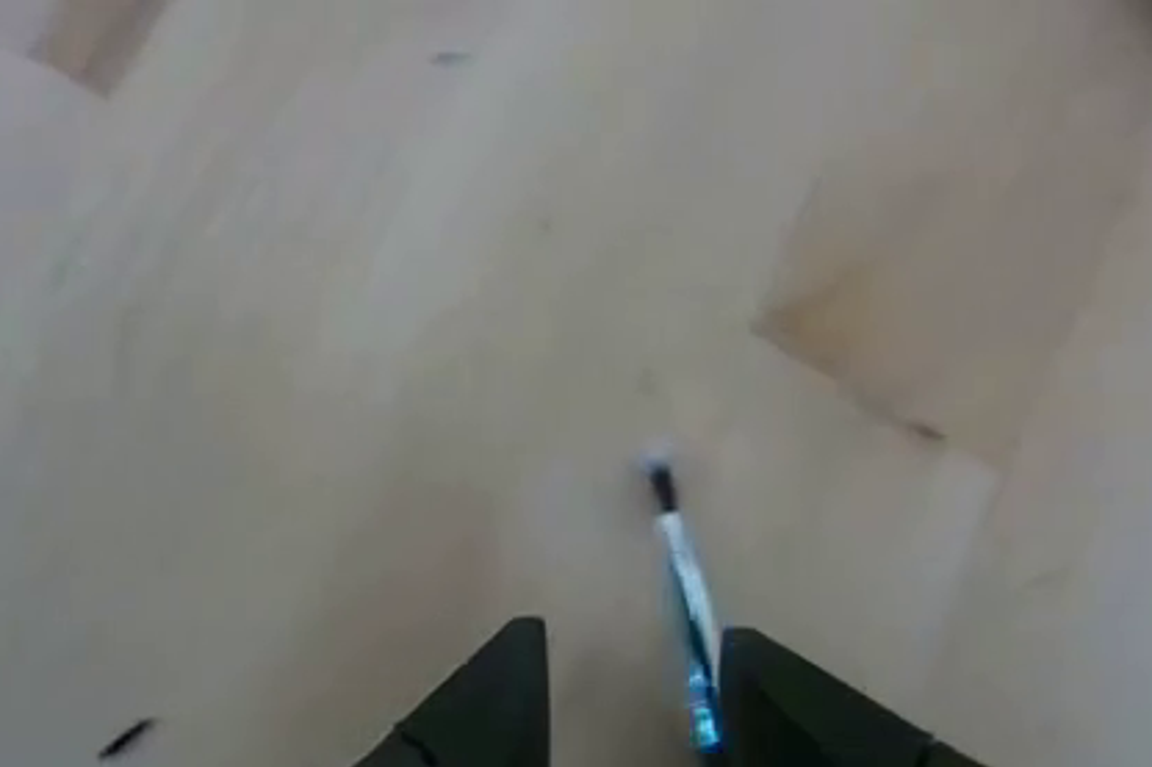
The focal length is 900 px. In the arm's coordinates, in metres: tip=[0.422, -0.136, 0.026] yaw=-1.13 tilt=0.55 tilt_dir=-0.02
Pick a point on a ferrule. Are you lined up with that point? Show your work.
Ferrule: at (688, 593)
Spot straight below the gripper: (621, 660)
Offset right in the picture ≈ 0.009 m
Offset up in the picture ≈ 0.008 m
Picture right, in the arm's axes = (cos(yaw), sin(yaw)) = (cos(-1.13), sin(-1.13)) = (0.427, -0.904)
Picture up, in the arm's axes = (-sin(yaw), cos(yaw)) = (0.904, 0.427)
Move = offset right × picture right + offset up × picture up = 0.009 × (0.427, -0.904) + 0.008 × (0.904, 0.427) = (0.011, -0.005) m
Goal = tip + move = (0.422, -0.136) + (0.011, -0.005) = (0.433, -0.141) m
Distance to move = √(0.011² + (-0.005)²) = 0.012 m
Lined up (within 0.02 m)? 0.012 < 0.02, so yes
